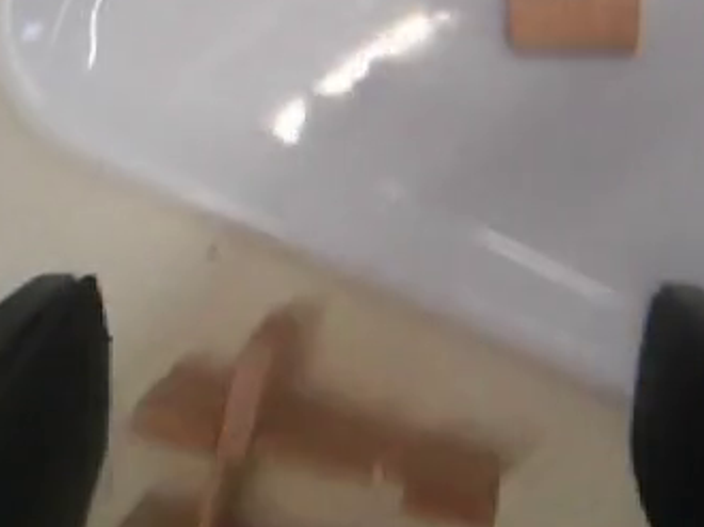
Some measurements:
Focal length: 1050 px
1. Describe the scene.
A pale, shiny plastic surface with a rounded corner lies on a beige surface, with a small orange-brown block on it. Below it are blurry brown wooden pieces, some crossing each other. Dark gripper fingers show at the left and right edges.
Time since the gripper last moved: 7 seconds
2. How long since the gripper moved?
7 seconds
3. distance from camera to the spot located at (318,449), in mm?
226 millimetres
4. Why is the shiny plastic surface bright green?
The shiny plastic surface isn't green; it is a pale greyish white.
5. Distance between the spot located at (318,449) and the spot at (353,116) please
Answer in mm.
70 millimetres
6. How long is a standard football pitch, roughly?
About 105 metres
7. I'd like the distance from the camera to the spot at (50,109). Answer in mm.
225 millimetres
8. The spot at (660,436) and the stick located at (227,470): which of them is farther from the lens?
The stick located at (227,470)
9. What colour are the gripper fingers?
The gripper fingers are black.
